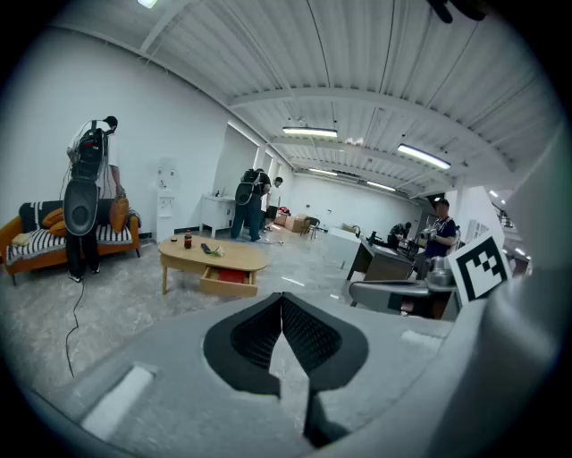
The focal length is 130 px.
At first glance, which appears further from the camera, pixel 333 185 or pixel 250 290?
pixel 333 185

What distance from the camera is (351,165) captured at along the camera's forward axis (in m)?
4.440

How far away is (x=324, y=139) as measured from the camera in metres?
3.191

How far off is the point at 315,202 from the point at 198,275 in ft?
15.830

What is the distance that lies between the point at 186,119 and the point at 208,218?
190.6 cm

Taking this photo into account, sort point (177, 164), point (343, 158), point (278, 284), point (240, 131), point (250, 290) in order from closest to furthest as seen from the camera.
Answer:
point (250, 290) < point (278, 284) < point (177, 164) < point (240, 131) < point (343, 158)

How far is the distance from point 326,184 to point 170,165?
16.437 feet

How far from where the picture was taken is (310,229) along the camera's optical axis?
514.5 cm

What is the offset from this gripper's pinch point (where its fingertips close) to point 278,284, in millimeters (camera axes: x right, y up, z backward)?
(-77, -665, -1509)

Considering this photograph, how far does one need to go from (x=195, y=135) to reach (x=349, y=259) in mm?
3931

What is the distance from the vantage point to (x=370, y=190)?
466.3 cm

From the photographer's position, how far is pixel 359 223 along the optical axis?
4906 mm

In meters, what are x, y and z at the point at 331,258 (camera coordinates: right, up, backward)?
(1.039, -0.704, -2.832)

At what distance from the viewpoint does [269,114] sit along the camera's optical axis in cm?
256.7

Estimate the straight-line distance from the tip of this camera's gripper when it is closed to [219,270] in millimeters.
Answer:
1065

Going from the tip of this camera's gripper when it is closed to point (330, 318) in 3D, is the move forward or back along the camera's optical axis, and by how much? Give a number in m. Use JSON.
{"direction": "back", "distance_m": 0.043}

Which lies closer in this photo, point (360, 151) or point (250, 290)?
point (250, 290)

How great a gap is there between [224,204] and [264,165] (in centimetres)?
260.6

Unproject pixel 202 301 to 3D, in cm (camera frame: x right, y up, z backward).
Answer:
(-74.1, -67.5, -102.9)

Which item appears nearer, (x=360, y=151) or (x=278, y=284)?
(x=278, y=284)

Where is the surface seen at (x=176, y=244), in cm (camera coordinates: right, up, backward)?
(-95.5, -15.7, -101.1)

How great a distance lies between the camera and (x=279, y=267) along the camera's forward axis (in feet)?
6.781

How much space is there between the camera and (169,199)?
1659mm

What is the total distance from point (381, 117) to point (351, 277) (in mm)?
2929

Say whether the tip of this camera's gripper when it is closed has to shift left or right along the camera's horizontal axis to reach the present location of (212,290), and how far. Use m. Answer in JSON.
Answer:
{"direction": "left", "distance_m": 0.507}

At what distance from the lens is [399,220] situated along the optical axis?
4426mm

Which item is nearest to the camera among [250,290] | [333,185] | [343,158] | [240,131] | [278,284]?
[250,290]
